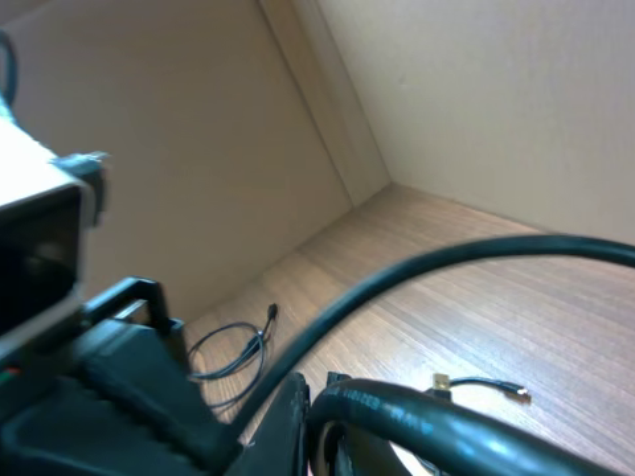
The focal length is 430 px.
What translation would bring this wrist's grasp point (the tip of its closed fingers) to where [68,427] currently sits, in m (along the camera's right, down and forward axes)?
(-0.065, 0.014, 0.015)

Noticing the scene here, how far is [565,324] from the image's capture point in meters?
0.506

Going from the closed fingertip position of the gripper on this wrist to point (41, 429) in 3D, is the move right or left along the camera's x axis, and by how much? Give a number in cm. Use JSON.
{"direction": "left", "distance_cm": 7.0}

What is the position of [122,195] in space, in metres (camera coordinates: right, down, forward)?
(-0.356, -0.079, 0.785)

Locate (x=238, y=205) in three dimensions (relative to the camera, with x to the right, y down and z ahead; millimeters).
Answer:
(-159, -66, 874)

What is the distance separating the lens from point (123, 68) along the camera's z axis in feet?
2.438

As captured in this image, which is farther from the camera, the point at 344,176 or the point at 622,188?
the point at 344,176

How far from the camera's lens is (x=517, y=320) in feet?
1.777

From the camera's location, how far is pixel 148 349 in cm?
13.5

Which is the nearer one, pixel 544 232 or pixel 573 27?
pixel 573 27

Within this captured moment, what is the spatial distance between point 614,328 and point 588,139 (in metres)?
0.219

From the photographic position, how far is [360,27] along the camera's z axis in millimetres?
750

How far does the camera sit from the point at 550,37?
0.458m

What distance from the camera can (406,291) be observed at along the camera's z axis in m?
0.681

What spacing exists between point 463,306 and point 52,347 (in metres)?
0.550

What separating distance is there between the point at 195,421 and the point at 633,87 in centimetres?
49.9

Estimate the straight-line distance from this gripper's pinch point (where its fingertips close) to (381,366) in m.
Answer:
0.514

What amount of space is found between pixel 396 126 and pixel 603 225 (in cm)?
41.8

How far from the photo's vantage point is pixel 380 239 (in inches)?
32.84

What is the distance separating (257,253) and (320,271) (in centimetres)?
16.0

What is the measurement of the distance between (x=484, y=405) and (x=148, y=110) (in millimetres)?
708

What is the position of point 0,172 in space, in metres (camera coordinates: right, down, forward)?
(-0.075, -0.016, 0.101)

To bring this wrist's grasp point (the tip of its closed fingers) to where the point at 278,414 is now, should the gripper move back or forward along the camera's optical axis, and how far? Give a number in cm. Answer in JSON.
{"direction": "back", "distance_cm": 2.3}

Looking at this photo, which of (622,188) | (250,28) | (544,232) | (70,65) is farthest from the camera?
(250,28)

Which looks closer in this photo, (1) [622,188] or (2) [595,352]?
(2) [595,352]

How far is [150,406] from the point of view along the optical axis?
0.119m

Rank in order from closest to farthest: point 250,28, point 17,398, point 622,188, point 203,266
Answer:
point 17,398, point 622,188, point 250,28, point 203,266
